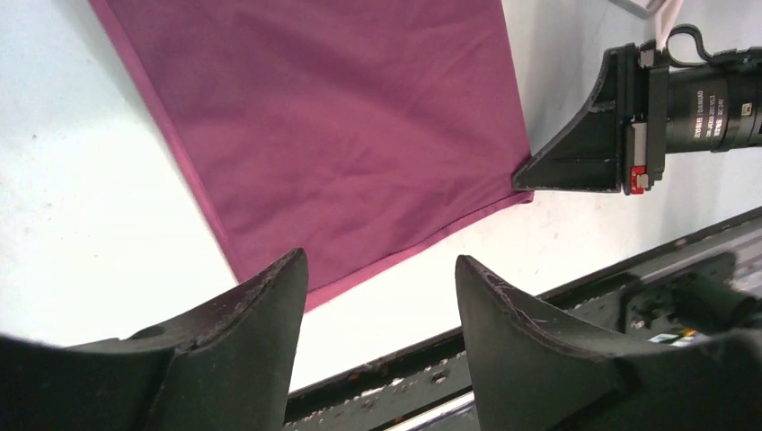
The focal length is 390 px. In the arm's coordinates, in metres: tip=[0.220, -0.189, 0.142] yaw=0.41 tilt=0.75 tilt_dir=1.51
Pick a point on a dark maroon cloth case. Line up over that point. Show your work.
Dark maroon cloth case: pixel (334, 105)
Spot straight below the gripper: (306, 203)
Offset right in the image ≈ 0.023 m
Offset up in the image ≈ 0.066 m
Image right, in the arm's axes = (cos(yaw), sin(yaw)) = (cos(0.41), sin(0.41)) = (0.917, 0.399)
Image up, in the arm's axes = (-sin(yaw), cos(yaw)) = (-0.399, 0.917)
Move = offset right × image right + offset up × image up = 0.023 × (0.917, 0.399) + 0.066 × (-0.399, 0.917) = (-0.005, 0.070) m
Goal = tip + move = (0.220, -0.189) + (-0.005, 0.070) = (0.215, -0.119) m
Length of the move = √((-0.005)² + 0.070²) = 0.070 m
Lined up before the move (within 0.02 m)? 0.070 ≥ 0.02, so no
